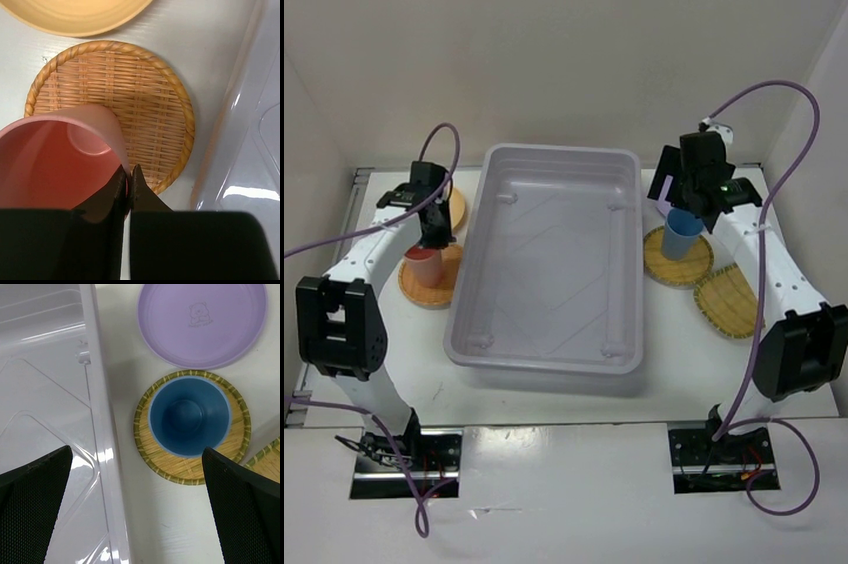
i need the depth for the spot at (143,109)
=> around 239 mm
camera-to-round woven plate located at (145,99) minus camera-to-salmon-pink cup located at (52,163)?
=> around 41 mm
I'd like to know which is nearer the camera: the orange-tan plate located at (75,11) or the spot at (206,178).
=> the orange-tan plate located at (75,11)
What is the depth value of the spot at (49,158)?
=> around 192 mm
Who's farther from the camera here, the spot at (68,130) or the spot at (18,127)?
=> the spot at (68,130)
